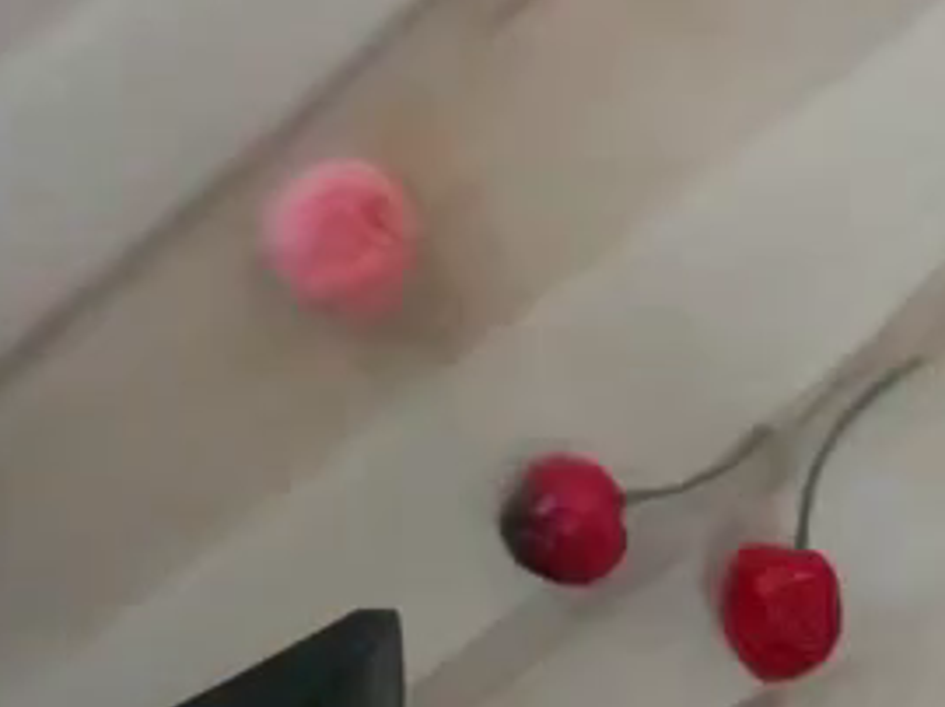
Prompt: check: width of the red cherry at x=778, y=589 < 10mm?
Response: No.

